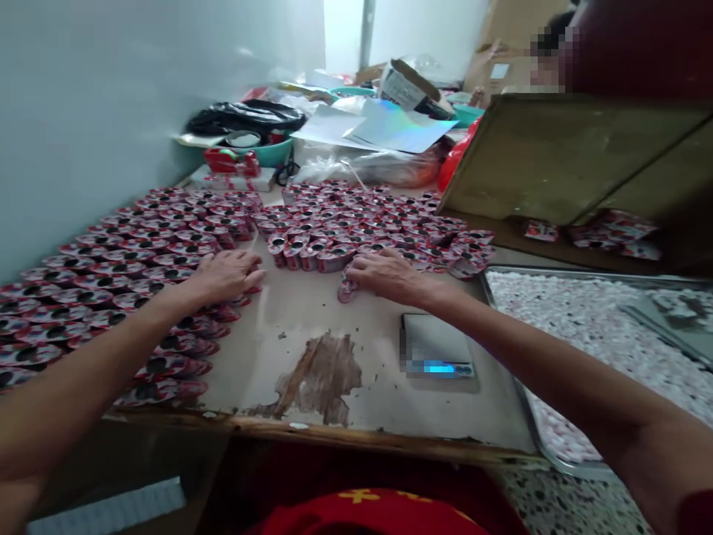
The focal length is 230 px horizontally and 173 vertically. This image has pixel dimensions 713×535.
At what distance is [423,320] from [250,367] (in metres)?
0.31

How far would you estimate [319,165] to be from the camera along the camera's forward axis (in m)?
0.68

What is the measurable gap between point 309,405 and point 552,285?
1.812 ft

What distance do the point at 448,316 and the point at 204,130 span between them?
3.073ft

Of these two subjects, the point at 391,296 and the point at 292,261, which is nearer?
the point at 391,296

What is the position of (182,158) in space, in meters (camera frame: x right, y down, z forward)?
(-0.510, -0.422, 0.659)

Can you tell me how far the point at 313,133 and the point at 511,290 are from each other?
826mm

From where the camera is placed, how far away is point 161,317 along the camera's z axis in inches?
10.83

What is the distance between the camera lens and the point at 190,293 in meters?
0.30

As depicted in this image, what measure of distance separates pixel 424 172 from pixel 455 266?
47.3 cm

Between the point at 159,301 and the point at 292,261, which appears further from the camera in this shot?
the point at 292,261

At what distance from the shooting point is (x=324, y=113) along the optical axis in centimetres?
80.5

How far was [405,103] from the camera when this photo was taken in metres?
0.91

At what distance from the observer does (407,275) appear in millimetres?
341

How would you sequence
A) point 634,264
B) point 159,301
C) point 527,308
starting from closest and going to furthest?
point 159,301 → point 527,308 → point 634,264

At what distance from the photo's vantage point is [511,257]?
58.1cm

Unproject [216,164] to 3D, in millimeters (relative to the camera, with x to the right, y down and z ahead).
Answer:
(-390, -378, 629)

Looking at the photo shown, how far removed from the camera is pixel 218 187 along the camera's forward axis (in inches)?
27.19

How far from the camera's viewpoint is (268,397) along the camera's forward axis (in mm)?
336

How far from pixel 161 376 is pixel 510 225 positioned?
2.799ft

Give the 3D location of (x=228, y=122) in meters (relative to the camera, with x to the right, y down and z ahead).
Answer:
(-0.399, -0.599, 0.707)

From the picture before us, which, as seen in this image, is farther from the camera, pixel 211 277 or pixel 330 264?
pixel 330 264

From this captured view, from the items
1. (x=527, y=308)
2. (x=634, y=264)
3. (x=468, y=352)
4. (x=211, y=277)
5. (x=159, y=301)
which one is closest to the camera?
(x=159, y=301)
